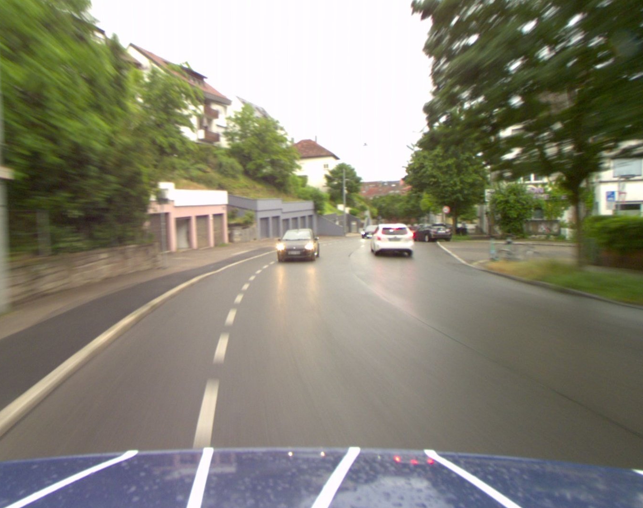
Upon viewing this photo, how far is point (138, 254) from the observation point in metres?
13.6

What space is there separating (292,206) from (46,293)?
40.7 meters

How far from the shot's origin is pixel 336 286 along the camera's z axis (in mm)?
12146

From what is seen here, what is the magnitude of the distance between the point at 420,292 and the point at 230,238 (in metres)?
25.4

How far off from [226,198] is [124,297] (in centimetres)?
2485

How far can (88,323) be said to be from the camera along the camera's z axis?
6499 millimetres

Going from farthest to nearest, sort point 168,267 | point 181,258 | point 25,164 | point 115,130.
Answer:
point 181,258
point 168,267
point 115,130
point 25,164

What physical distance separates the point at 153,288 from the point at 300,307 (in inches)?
161

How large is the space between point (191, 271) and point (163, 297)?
248 inches

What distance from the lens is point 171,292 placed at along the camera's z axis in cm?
1000

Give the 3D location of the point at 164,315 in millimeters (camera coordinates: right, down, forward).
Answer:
(-3055, 1195, 7965)

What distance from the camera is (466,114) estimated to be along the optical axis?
668 inches

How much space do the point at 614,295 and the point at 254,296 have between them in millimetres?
7701

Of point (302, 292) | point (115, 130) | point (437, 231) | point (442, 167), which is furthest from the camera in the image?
point (442, 167)

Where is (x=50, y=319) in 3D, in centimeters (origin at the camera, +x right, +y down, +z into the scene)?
(-466, 117, 659)

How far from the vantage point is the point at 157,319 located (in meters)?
7.52

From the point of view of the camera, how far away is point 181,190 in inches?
995

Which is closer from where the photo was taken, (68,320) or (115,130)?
(68,320)

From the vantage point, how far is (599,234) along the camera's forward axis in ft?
60.9

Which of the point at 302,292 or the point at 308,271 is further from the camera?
the point at 308,271

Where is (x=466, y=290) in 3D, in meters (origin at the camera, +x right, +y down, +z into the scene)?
(3.41, 0.90, 12.32)

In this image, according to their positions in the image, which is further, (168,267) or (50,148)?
(168,267)

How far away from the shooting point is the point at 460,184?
39.3 meters
